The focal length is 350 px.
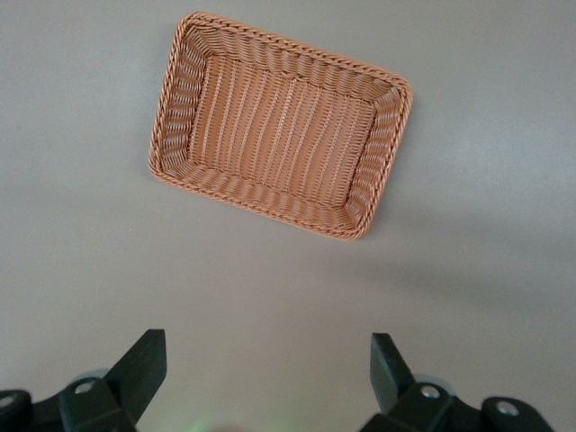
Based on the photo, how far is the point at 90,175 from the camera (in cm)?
58.6

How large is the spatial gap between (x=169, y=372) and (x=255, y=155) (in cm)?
43.4

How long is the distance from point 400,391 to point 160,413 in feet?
2.302

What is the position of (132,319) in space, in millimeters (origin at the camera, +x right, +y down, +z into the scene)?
(-288, 181, 632)

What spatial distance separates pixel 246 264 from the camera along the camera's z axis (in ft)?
1.969

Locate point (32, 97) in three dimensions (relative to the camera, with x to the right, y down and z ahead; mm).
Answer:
(-422, -200, 566)

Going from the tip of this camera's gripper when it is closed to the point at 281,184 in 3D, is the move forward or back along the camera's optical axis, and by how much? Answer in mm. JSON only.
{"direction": "forward", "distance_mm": 405}

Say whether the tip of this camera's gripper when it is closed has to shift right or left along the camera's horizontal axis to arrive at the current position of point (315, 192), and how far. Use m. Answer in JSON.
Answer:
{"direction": "right", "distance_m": 0.050}

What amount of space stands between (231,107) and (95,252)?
1.146ft

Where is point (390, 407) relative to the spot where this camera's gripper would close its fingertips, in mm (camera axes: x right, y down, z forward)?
(44, 1, -48)

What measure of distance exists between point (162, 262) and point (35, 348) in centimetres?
31.4

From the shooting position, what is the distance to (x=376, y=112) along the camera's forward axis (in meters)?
0.535

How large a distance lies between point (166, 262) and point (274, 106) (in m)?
0.322

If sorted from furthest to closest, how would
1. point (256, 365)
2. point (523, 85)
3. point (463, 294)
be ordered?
point (256, 365) → point (463, 294) → point (523, 85)

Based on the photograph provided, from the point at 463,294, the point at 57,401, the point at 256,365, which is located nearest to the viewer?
the point at 57,401

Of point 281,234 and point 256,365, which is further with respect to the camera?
point 256,365

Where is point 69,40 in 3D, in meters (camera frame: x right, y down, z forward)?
(-0.349, -0.284, 0.546)

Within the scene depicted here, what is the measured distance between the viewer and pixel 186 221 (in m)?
0.592

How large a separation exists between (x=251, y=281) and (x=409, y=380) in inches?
19.89

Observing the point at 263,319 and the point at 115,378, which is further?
the point at 263,319

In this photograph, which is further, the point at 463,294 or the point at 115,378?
the point at 463,294

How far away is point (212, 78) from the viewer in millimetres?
542

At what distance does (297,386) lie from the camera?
640 mm

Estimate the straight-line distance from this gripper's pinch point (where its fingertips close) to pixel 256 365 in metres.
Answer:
0.518

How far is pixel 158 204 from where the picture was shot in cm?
58.9

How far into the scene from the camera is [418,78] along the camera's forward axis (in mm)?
527

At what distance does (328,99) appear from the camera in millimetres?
538
